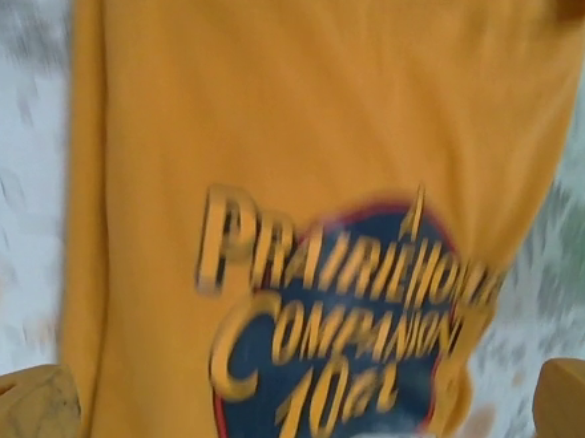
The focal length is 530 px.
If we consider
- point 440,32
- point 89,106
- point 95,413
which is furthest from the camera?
point 440,32

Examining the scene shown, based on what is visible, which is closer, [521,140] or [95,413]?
[95,413]

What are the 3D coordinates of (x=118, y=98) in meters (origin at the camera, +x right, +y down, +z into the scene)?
(-0.057, -0.040, 0.170)

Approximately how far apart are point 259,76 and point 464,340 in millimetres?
205

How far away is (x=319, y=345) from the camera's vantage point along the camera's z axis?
0.230 metres

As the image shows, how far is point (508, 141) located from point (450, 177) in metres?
0.046

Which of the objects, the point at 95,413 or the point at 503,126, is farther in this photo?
the point at 503,126

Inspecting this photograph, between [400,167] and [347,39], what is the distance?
0.061 metres

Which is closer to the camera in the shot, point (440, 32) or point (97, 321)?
point (97, 321)

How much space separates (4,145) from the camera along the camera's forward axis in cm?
16.2

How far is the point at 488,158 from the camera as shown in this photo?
0.871ft

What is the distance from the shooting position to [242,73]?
0.615ft

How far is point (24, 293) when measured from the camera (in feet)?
0.578

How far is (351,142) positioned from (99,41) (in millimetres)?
101

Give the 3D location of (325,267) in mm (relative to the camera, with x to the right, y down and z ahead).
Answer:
(13, 20, 216)

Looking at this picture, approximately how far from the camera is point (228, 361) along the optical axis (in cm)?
19.8

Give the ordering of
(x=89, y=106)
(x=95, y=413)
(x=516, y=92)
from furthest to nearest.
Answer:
(x=516, y=92)
(x=95, y=413)
(x=89, y=106)

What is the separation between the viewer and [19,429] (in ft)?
0.254

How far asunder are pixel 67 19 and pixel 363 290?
158 mm

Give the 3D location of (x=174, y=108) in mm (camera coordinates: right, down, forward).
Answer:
(-41, -39, 181)

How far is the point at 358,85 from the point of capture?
21.0 centimetres

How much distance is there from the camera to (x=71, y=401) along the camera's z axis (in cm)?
9.4

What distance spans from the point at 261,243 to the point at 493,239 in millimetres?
157
